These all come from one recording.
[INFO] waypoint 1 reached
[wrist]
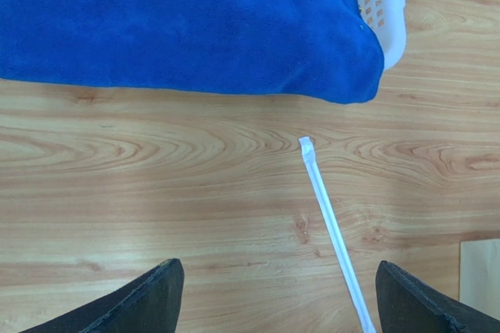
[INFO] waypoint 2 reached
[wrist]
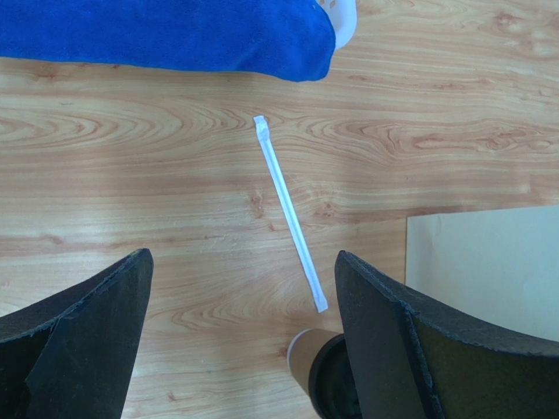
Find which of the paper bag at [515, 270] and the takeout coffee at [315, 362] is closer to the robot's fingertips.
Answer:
The takeout coffee.
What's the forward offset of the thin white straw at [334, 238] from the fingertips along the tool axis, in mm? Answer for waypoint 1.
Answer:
Roughly 190 mm.
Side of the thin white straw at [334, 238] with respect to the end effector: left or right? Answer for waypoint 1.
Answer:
Right.
